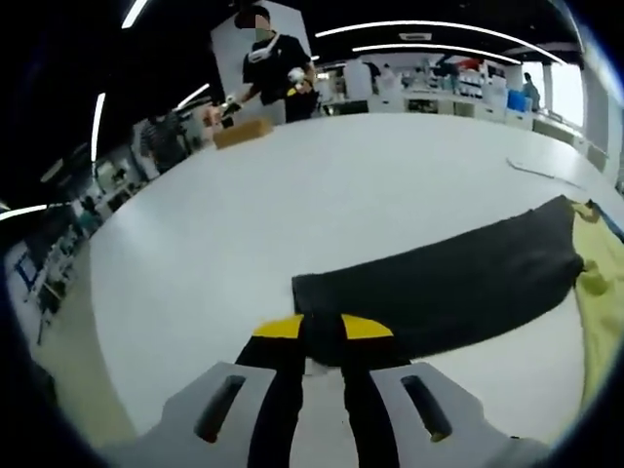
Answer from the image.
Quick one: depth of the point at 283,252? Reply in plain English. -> Roughly 23.0 cm from the viewpoint.
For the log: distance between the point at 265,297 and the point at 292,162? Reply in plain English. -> approx 36.8 cm
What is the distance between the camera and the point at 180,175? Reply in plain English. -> It's about 80.6 cm away.
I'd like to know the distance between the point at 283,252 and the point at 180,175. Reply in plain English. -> About 89.7 cm.
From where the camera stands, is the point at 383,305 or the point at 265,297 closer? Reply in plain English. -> That's the point at 383,305.
